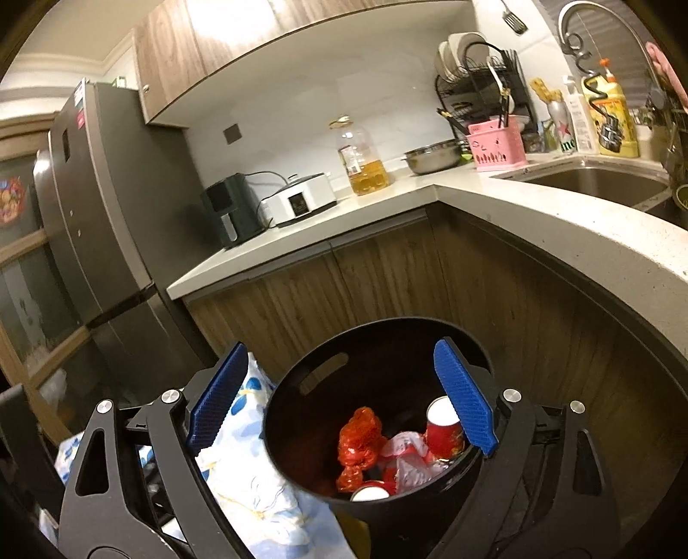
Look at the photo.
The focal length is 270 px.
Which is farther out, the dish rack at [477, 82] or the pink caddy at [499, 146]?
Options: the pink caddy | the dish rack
the dish rack
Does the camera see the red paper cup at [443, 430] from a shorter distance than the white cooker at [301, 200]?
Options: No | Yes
Yes
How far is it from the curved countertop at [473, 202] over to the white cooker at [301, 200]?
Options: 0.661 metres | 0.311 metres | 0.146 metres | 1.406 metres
0.661 metres
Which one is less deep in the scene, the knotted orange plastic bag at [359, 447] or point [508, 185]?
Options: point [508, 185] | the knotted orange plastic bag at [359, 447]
the knotted orange plastic bag at [359, 447]
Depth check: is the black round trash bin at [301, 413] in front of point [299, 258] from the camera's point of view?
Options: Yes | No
Yes
